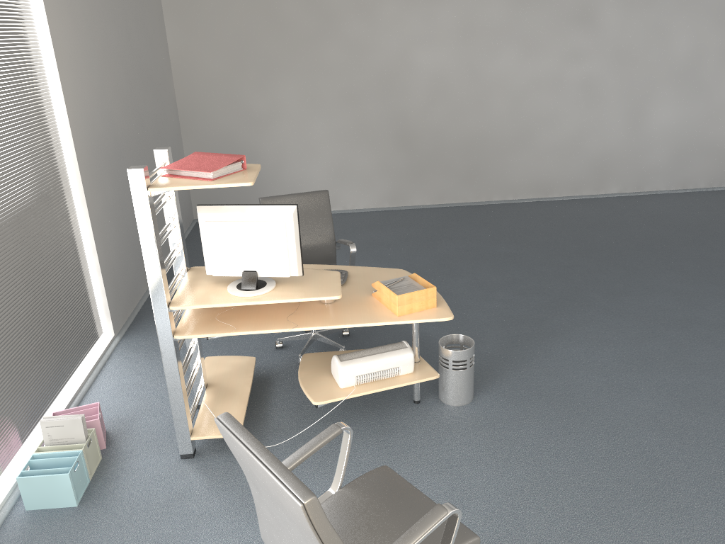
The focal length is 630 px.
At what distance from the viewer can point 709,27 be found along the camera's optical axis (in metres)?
7.11

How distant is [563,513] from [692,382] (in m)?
1.51

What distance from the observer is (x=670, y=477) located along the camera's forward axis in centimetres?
305

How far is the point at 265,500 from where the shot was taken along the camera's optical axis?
1.92m

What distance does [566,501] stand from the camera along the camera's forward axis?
2926mm

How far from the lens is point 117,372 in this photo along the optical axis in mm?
4254

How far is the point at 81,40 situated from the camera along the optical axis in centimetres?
439

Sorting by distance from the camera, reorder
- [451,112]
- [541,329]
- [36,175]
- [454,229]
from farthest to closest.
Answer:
[451,112], [454,229], [541,329], [36,175]

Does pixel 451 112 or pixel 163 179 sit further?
pixel 451 112

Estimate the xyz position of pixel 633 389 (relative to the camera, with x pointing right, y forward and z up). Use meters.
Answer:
(1.62, 3.76, -0.71)

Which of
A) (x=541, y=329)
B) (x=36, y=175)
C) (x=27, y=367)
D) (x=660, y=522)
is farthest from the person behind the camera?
(x=541, y=329)

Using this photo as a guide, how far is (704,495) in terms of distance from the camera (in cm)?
292

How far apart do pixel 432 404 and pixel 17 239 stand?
2.53 meters

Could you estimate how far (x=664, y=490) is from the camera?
297 centimetres

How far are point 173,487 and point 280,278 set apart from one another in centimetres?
118

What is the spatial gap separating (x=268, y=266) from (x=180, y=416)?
0.91m

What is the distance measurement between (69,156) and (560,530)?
3.68 m

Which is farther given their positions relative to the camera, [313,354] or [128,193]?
[128,193]

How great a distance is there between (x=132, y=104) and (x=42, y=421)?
3.18m

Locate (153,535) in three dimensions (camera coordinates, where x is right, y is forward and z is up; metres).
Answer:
(-0.95, 2.85, -1.20)

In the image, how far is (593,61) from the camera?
7.17 metres

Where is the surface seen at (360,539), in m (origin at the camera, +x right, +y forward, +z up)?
(-0.01, 2.08, -0.89)

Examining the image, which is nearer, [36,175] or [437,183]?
[36,175]
